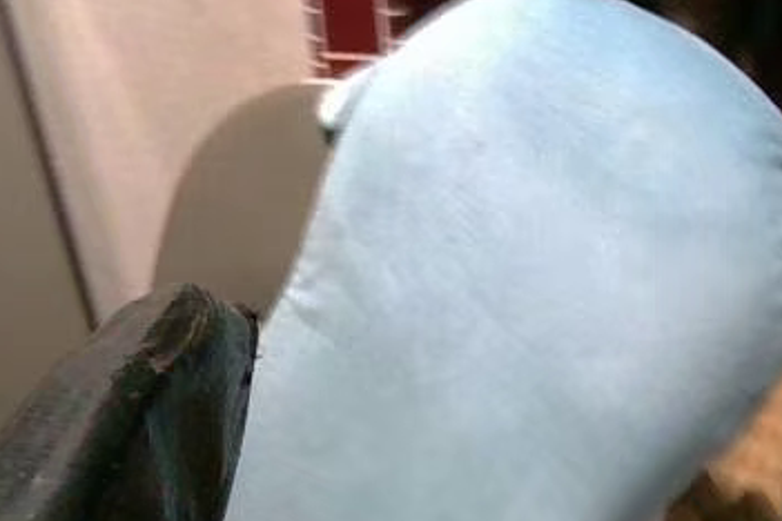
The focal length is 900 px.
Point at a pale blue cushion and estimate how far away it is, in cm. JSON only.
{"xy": [533, 348], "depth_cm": 48.7}
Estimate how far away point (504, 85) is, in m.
0.527
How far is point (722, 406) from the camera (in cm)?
48.1
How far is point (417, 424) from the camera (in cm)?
52.2
